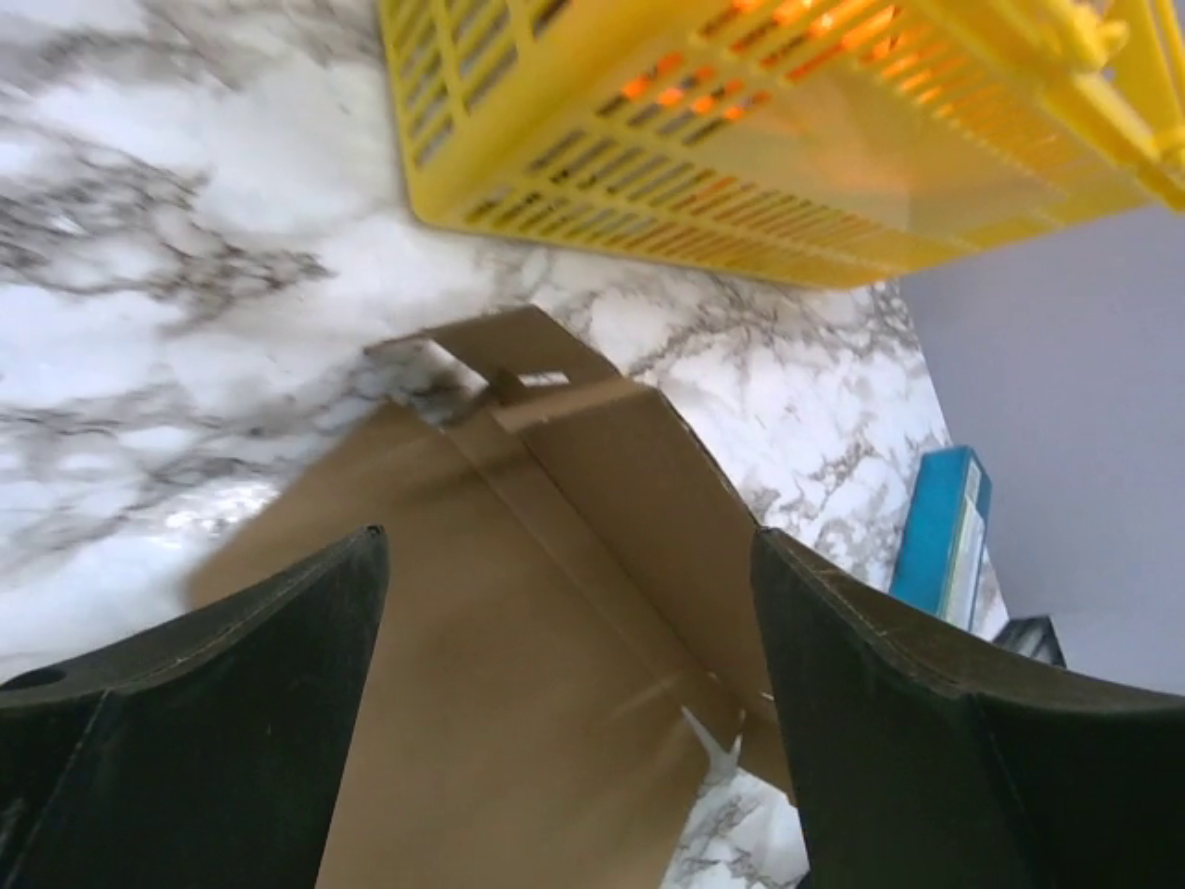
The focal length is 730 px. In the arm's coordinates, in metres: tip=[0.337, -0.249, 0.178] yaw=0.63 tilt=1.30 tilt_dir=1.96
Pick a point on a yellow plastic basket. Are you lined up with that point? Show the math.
Yellow plastic basket: pixel (828, 143)
Where the gripper would land if it went straight down: (297, 616)
Gap right in the image ≈ 0.136 m
Gap up in the image ≈ 0.184 m
Image right, in the arm's axes = (cos(yaw), sin(yaw)) = (cos(0.63), sin(0.63)) = (0.808, 0.589)
Image up, in the arm's axes = (-sin(yaw), cos(yaw)) = (-0.589, 0.808)
Move = gap right * image right + gap up * image up = 0.136 * (0.808, 0.589) + 0.184 * (-0.589, 0.808) = (0.002, 0.229) m
New position = tip + move = (0.337, -0.249) + (0.002, 0.229) = (0.339, -0.020) m
Length of the move = sqrt(0.002^2 + 0.229^2) = 0.229 m
Lined up (within 0.02 m)? 0.229 >= 0.02, so no
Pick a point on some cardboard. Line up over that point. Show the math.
Cardboard: pixel (569, 602)
Where the gripper would land if it went straight down: (297, 616)
Gap right in the image ≈ 0.126 m
Gap up in the image ≈ 0.015 m
Image right, in the arm's axes = (cos(yaw), sin(yaw)) = (cos(0.63), sin(0.63)) = (0.808, 0.589)
Image up, in the arm's axes = (-sin(yaw), cos(yaw)) = (-0.589, 0.808)
Move = gap right * image right + gap up * image up = 0.126 * (0.808, 0.589) + 0.015 * (-0.589, 0.808) = (0.093, 0.086) m
New position = tip + move = (0.337, -0.249) + (0.093, 0.086) = (0.430, -0.163) m
Length of the move = sqrt(0.093^2 + 0.086^2) = 0.127 m
Lined up before moving (within 0.02 m)? 0.127 >= 0.02, so no
